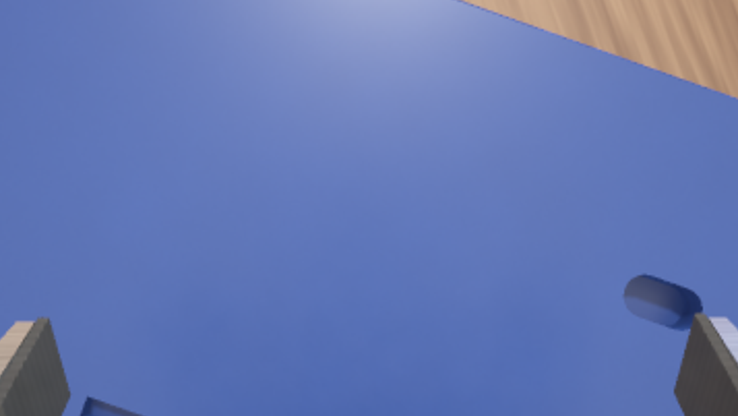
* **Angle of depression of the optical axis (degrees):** 87 deg
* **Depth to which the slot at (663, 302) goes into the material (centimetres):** 0.8 cm
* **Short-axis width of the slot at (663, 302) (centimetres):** 0.8 cm
